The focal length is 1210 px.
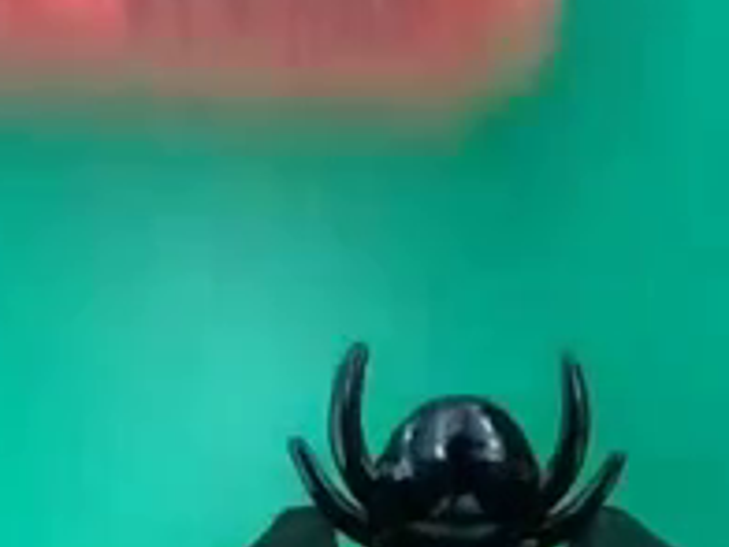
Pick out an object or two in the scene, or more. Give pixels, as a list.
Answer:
- little black spider (451, 478)

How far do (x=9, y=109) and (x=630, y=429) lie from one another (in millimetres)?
98

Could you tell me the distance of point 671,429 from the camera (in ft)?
0.510

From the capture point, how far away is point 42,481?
6.51 inches

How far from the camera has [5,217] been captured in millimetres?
173

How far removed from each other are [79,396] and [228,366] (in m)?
0.022

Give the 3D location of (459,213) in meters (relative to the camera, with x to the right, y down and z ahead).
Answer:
(0.013, -0.008, 0.165)

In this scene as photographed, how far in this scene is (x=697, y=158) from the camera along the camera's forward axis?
162 mm

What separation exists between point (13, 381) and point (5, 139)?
0.035m

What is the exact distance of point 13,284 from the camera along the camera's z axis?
0.171m

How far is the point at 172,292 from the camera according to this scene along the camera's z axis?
169 mm

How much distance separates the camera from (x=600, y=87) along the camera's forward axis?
0.544 feet

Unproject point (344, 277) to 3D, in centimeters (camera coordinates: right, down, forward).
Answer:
(-0.3, 0.1, 16.6)

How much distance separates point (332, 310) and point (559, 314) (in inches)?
1.20

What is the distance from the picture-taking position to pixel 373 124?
6.63 inches
